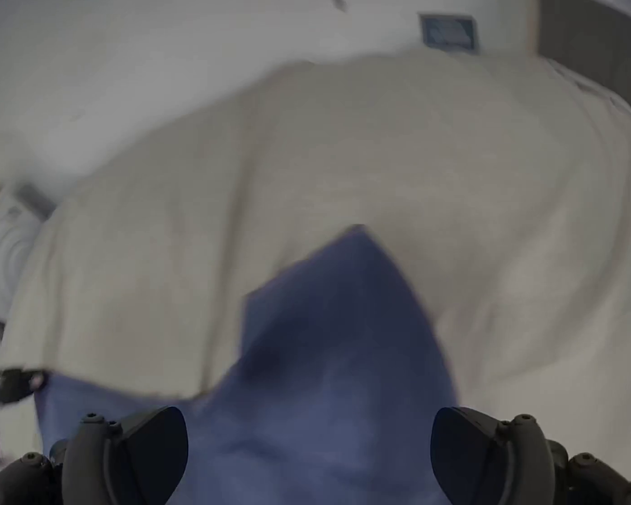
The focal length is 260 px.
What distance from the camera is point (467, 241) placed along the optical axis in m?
0.175

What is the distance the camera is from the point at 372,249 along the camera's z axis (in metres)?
0.191

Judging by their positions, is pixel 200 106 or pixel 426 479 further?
pixel 200 106

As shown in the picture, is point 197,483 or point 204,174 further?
point 204,174

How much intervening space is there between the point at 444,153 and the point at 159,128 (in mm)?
679

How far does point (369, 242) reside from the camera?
195mm

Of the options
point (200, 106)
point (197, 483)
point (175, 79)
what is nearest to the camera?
point (197, 483)

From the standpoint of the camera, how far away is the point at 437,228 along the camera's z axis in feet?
0.613

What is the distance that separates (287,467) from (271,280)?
138 mm

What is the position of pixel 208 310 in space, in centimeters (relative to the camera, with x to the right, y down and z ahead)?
(-9.3, 4.8, 20.5)

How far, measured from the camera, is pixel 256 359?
163 millimetres

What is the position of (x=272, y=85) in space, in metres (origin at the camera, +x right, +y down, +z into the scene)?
(-0.084, -0.347, 0.458)

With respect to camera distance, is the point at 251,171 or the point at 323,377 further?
the point at 251,171

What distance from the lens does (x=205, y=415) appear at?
0.151 metres

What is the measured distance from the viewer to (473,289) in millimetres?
156

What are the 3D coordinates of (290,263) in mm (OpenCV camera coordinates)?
(-20, 9, 206)

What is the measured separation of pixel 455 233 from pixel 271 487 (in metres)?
0.226

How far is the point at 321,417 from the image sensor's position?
0.437ft

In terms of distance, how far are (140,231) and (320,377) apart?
0.318 m

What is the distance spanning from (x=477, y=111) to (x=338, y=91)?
0.684 ft

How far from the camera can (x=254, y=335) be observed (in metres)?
0.175

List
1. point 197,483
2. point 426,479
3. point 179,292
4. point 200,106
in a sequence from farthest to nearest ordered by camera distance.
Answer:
point 200,106
point 179,292
point 197,483
point 426,479

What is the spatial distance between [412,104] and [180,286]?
0.351 metres
